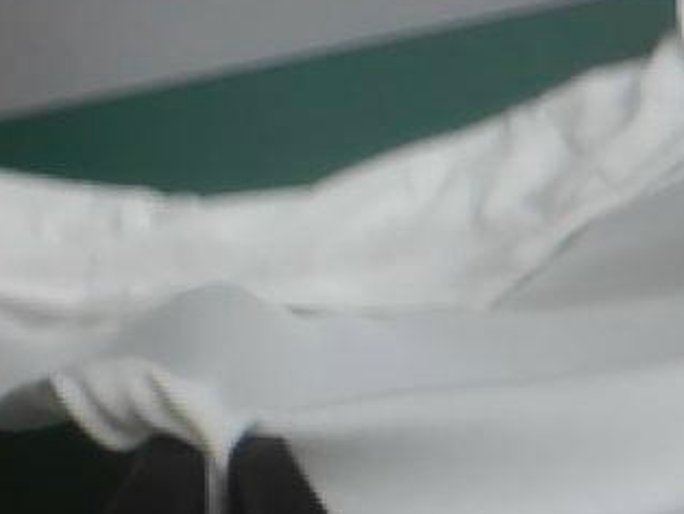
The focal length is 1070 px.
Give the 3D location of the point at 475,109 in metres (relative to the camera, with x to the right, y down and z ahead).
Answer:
(0.076, -0.085, 0.630)

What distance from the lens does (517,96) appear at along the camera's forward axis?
637 mm

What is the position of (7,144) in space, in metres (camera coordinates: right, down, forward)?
(-0.193, -0.065, 0.604)

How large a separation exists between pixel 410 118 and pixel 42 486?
292 mm

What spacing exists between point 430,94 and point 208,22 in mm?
145

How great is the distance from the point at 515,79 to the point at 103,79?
0.798 feet

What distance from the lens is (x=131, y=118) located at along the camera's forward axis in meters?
0.618

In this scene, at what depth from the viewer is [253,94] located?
632 mm

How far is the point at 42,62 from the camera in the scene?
2.092ft

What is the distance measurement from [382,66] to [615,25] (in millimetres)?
144

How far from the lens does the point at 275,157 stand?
1.982ft

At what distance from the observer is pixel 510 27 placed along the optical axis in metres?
0.671

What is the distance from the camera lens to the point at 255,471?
10.5 centimetres

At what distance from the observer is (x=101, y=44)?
0.648m
